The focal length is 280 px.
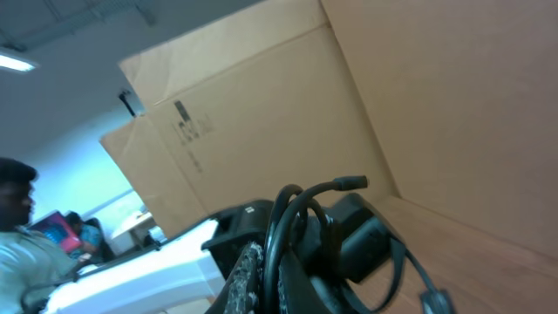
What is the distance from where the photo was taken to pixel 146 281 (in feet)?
0.868

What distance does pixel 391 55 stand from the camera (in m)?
0.692

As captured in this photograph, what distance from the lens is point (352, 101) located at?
1016mm

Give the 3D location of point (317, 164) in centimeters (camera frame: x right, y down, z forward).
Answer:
(14.8, 3.2, 101.4)

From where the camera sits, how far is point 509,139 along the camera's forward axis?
20.25 inches

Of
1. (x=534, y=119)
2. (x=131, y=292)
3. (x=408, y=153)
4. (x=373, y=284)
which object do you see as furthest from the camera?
(x=408, y=153)

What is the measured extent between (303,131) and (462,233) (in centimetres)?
54.8

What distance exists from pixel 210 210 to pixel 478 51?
0.802m

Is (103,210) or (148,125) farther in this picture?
(103,210)

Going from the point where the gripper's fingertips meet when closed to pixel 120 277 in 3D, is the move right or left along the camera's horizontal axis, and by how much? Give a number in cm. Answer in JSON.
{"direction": "left", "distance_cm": 15.5}

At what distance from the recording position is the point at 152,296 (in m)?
0.267

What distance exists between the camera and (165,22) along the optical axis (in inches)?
123.46

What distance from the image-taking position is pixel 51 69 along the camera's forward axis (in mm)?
2890

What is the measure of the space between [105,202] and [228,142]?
2922 mm

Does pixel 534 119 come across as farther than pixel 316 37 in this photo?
No

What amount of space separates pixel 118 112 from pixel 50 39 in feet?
2.923

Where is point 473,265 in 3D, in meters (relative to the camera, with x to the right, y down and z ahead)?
(0.447, 0.250, 0.635)

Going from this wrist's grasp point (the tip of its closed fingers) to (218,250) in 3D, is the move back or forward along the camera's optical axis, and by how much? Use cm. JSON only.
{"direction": "forward", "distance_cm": 15.7}

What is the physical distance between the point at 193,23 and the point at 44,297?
3.405m

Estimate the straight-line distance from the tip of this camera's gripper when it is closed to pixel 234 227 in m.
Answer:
0.185

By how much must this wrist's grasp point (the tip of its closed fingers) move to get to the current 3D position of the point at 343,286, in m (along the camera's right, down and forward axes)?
(0.061, 0.085, 0.163)

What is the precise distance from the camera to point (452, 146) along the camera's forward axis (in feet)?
2.142

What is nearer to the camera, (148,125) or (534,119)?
(534,119)

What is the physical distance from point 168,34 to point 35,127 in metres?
1.695

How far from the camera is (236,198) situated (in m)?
0.945

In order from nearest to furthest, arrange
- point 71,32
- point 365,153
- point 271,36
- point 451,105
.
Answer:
point 451,105
point 271,36
point 365,153
point 71,32

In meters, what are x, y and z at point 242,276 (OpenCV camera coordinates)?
(-0.009, 0.030, 0.071)
